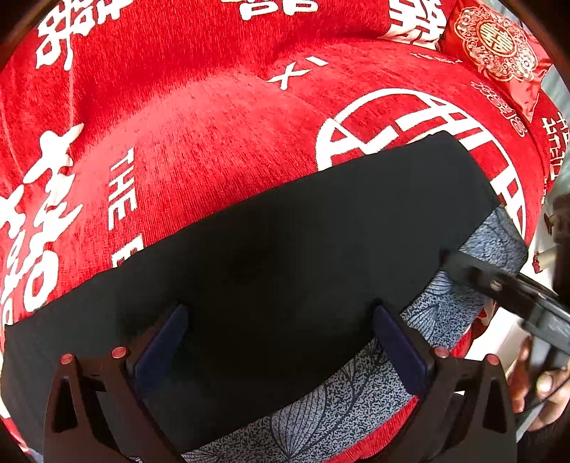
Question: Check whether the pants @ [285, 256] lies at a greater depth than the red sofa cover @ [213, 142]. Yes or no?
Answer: No

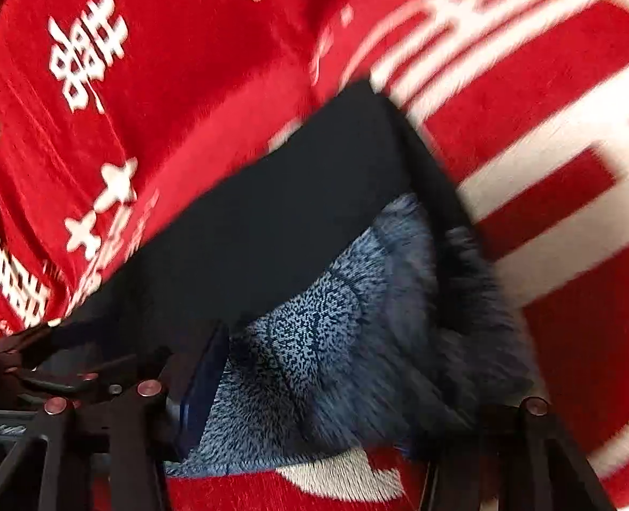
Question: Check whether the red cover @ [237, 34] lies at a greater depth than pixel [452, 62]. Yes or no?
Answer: Yes

